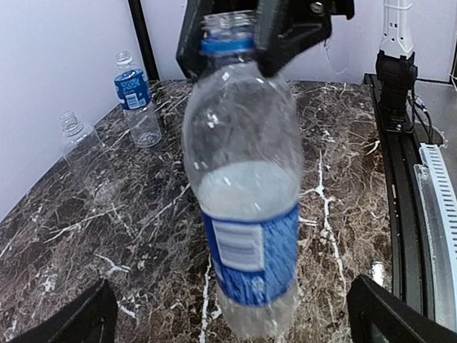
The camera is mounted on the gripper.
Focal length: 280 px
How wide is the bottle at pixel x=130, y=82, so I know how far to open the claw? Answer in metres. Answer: ~0.063 meters
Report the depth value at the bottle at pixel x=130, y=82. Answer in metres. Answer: ~0.504 meters
